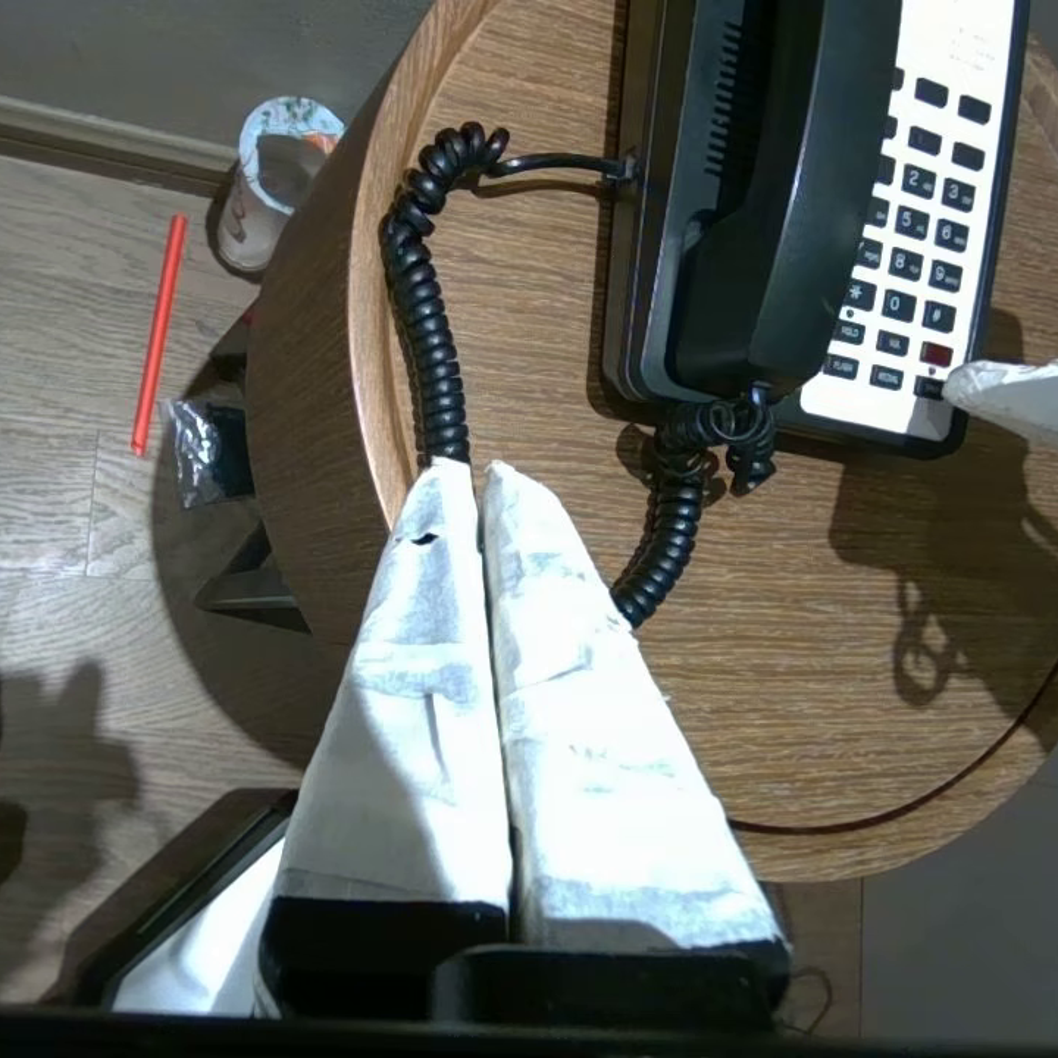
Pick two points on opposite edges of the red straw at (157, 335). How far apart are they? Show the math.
Real span ≈ 24.1 cm
Edges: (135, 454), (181, 211)
Span in pixels = √((181 - 135)² + (454 - 211)²) = 247 px
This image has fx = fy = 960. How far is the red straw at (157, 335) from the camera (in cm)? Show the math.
Depth = focal length × real span / span in pixels = 960 × 24.1 / 247 = 93.7 cm
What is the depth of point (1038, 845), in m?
0.94
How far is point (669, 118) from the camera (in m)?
0.33
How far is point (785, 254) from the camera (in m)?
0.30
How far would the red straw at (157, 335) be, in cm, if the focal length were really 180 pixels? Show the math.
Depth = focal length × real span / span in pixels = 180 × 24.1 / 247 = 17.6 cm
